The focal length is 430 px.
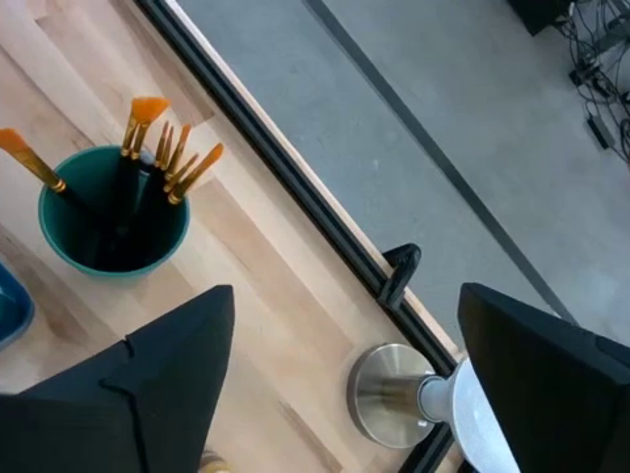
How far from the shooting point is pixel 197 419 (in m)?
0.083

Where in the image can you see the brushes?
(168, 151)

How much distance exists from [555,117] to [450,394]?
2.294 metres

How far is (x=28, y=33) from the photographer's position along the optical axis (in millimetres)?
392

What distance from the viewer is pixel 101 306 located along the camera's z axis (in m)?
0.356

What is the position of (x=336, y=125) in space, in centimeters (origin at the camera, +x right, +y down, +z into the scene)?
(8.1, -41.2, 158.2)

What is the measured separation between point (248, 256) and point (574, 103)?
8.030ft

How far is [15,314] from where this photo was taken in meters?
0.286

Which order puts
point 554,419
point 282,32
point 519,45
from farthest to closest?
1. point 519,45
2. point 282,32
3. point 554,419

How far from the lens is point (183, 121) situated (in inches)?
16.94

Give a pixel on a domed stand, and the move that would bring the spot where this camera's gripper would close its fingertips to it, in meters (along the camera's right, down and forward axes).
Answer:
(416,392), offset (0.077, 0.117, 0.262)

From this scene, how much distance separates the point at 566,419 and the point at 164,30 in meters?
0.487

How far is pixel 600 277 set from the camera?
1936 millimetres

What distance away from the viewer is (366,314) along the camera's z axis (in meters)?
0.453

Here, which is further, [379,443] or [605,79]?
[605,79]

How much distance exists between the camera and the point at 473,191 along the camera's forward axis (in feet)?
5.814

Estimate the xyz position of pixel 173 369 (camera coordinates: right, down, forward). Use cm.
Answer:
(-2.4, 2.2, 7.2)

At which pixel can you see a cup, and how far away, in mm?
[116, 230], 320 mm

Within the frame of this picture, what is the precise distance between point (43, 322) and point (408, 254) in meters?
0.340

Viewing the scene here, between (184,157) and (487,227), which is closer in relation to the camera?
(184,157)
